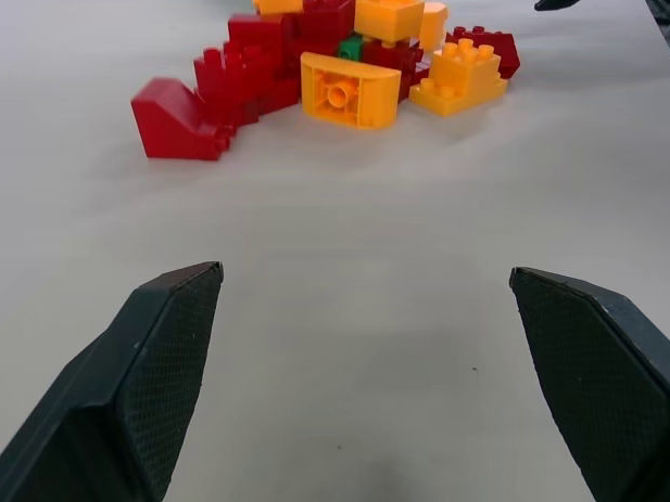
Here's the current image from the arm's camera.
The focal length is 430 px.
estimated 3D distance, pixel [141, 324] to pixel [156, 407]: 1.3 centimetres.
pixel [173, 403] vs pixel [438, 101] farther: Pixel [438, 101].
pixel [156, 163] depth estimate: 22.0 centimetres.
estimated 3D distance, pixel [173, 403] to pixel [649, 364]: 7.4 centimetres.
est. distance pixel [279, 112] to pixel [438, 101]: 9.6 centimetres.
pixel [156, 407] depth from viewpoint: 6.6 centimetres.
proximity winner pixel [141, 324] vs pixel [279, 112]: Pixel [141, 324].
